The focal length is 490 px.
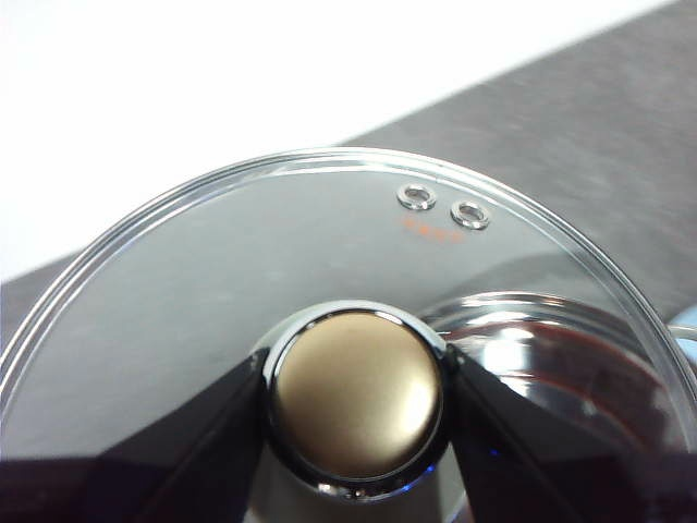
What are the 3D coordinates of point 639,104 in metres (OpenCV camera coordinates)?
(0.395, -0.221, 0.693)

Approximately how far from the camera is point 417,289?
170mm

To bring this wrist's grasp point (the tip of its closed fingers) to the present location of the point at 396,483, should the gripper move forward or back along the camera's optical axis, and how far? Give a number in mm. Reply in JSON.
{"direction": "back", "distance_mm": 34}

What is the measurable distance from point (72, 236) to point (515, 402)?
29.65 inches

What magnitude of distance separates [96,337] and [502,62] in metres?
0.801

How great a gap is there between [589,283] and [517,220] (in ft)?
0.110

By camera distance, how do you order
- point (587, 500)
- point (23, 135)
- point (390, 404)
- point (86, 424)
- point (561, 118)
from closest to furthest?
point (587, 500) < point (390, 404) < point (86, 424) < point (23, 135) < point (561, 118)

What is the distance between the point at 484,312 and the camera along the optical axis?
6.63 inches

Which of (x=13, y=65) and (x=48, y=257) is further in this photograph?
(x=48, y=257)

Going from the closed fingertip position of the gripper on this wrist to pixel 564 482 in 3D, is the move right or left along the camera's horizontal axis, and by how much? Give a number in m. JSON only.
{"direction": "right", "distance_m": 0.029}

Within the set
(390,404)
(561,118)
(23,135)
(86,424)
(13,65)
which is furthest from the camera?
(561,118)

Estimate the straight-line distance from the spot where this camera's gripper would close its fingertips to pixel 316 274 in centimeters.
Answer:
4.7

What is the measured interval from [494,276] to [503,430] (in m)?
0.093

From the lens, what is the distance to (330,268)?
17.2cm

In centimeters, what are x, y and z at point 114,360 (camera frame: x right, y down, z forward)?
(-7.6, 3.1, 15.7)

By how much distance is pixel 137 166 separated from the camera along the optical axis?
678 mm

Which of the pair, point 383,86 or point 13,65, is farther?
point 383,86

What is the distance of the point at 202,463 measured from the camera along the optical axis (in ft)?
0.272

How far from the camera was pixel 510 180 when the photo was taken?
647 mm

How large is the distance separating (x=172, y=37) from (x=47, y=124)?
185 millimetres

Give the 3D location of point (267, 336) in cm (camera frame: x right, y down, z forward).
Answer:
(-2.9, 2.4, 15.9)

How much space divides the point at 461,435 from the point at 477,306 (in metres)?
0.067

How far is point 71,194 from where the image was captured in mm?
667

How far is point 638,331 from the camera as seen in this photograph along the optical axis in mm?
165

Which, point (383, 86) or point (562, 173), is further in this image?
point (383, 86)

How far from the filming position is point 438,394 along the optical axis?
4.25 inches

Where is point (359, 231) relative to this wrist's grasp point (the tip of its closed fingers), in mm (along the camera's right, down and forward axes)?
(1, -38, 48)
